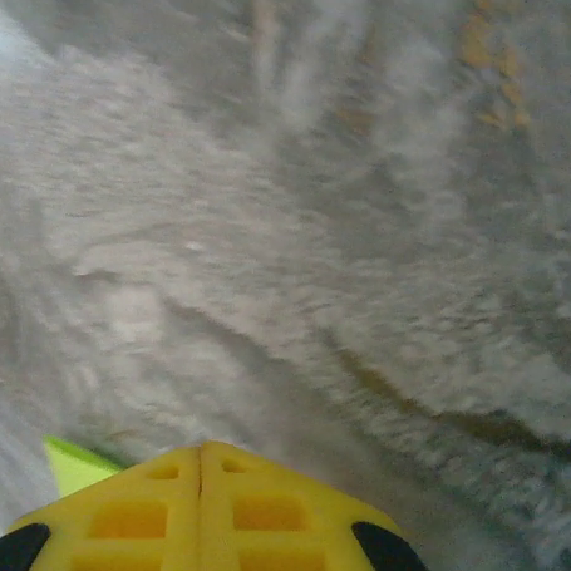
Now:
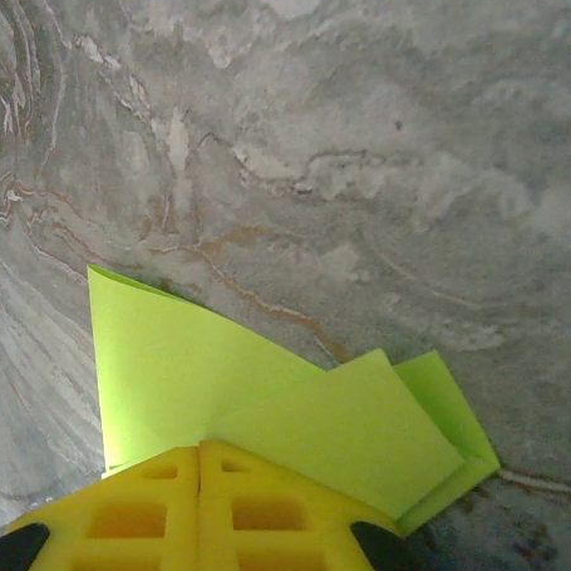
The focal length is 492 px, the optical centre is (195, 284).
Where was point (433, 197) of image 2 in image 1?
[190, 432]
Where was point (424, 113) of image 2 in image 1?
[179, 398]
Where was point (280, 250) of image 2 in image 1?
[144, 443]
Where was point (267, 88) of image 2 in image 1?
[124, 368]
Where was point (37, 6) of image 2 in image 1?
[4, 279]
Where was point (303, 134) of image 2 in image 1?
[141, 393]
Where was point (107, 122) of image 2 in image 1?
[53, 356]
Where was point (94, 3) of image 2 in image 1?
[37, 294]
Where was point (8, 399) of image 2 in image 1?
[7, 519]
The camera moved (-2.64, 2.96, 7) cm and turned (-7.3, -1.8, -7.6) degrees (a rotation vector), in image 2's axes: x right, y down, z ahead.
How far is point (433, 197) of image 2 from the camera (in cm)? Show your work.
Same point in image 1: (190, 432)
Lens distortion: small
Without the rotation = (190, 432) rotated by (7.3, 1.8, 7.6) degrees = (190, 365)
Parallax in x = 190 - 433 = -243 px
Pixels from centre = 190 - 195 = -5 px
Depth = (focal length × move right - pixels from centre × move ahead) / parallax = (492 × (-2.64) - (-5) × 7) / (-243) = (-1298.88 - (-35)) / (-243) = -1263.88 / (-243) = 5.2 cm
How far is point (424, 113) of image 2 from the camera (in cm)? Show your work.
Same point in image 1: (179, 398)
Lens distortion: small
Without the rotation = (179, 398) rotated by (7.3, 1.8, 7.6) degrees = (184, 332)
Parallax in x = 184 - 424 = -240 px
Pixels from centre = 184 - 195 = -11 px
Depth = (focal length × move right - pixels from centre × move ahead) / parallax = (492 × (-2.64) - (-11) × 7) / (-240) = (-1298.88 - (-77)) / (-240) = -1221.88 / (-240) = 5.1 cm
